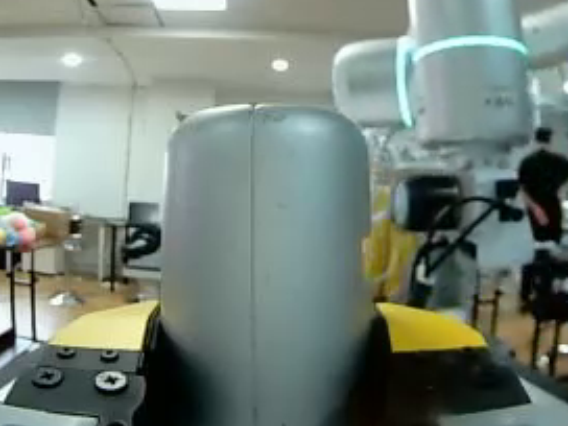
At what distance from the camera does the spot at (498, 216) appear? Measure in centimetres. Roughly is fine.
Looks like 29 centimetres.

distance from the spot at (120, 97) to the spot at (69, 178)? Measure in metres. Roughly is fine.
About 1.11 metres apart.

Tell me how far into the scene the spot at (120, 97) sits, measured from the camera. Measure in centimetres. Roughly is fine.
471 centimetres or so.

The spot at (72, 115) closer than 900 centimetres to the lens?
Yep

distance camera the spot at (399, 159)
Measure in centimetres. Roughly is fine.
The camera is 182 centimetres from the spot at (399, 159).

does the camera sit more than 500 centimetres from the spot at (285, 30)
Nope

